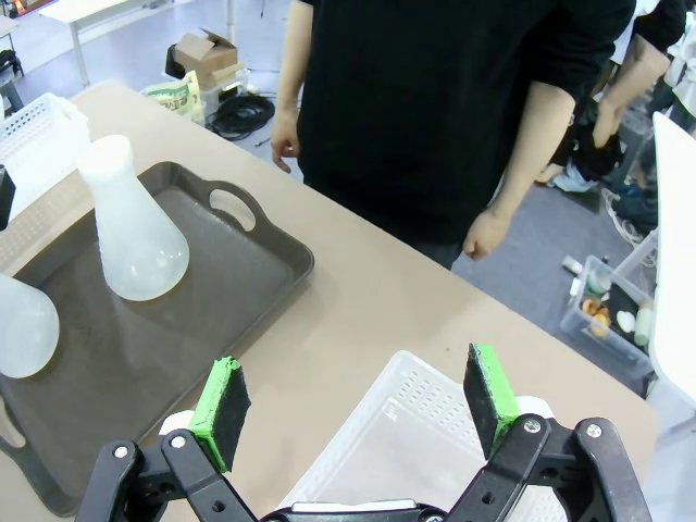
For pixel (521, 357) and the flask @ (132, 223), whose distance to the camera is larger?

pixel (521, 357)

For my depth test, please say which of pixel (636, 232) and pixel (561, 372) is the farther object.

pixel (636, 232)

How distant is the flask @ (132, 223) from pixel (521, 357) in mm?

428 mm

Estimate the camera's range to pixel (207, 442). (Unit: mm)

107 mm

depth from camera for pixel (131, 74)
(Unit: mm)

2321 mm

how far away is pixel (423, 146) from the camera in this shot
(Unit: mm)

491 mm

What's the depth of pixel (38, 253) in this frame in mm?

383 mm

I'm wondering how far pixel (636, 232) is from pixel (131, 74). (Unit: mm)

3493 mm

